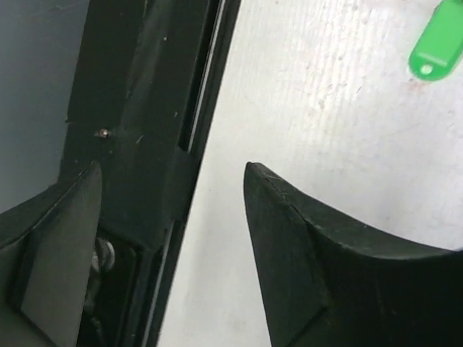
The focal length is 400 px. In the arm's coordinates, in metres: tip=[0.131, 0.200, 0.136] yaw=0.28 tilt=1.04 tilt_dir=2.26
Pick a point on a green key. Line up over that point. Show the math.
Green key: pixel (447, 35)
Spot straight below the gripper: (292, 156)
Offset right in the picture ≈ 0.088 m
Offset up in the picture ≈ 0.068 m
Picture right, in the arm's axes = (cos(yaw), sin(yaw)) = (cos(0.28), sin(0.28)) = (0.961, 0.276)
Picture up, in the arm's axes = (-sin(yaw), cos(yaw)) = (-0.276, 0.961)
Move = offset right × picture right + offset up × picture up = 0.088 × (0.961, 0.276) + 0.068 × (-0.276, 0.961) = (0.066, 0.090) m
Goal = tip + move = (0.131, 0.200) + (0.066, 0.090) = (0.197, 0.290) m
Length of the move = √(0.066² + 0.090²) = 0.112 m
Lined up already (within 0.02 m)? 0.112 ≥ 0.02, so no
